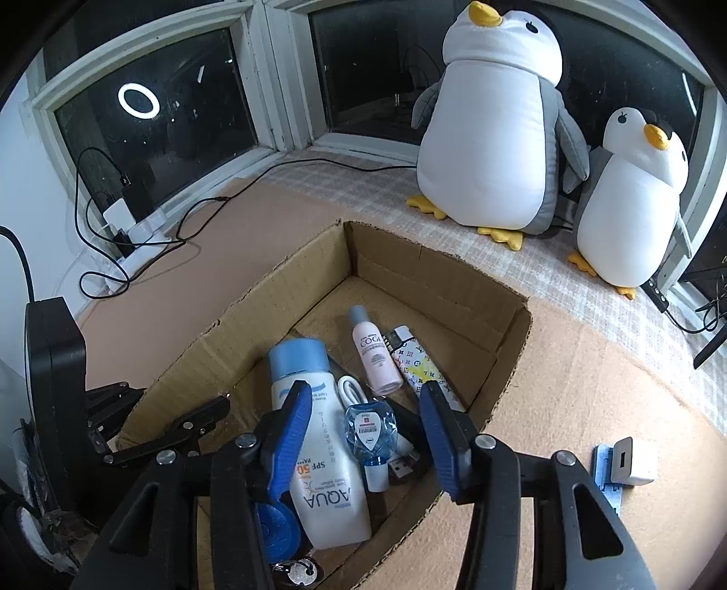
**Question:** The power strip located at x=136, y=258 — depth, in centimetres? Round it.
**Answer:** roughly 32 centimetres

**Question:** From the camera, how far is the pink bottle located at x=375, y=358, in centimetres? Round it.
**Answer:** roughly 19 centimetres

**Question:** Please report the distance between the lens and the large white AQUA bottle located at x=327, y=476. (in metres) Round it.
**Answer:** roughly 0.14 metres

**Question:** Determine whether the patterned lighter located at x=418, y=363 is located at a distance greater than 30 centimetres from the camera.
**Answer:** nope

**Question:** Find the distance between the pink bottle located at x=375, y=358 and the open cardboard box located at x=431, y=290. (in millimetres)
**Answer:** roughly 72 millimetres

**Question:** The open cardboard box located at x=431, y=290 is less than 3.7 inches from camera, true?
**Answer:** nope

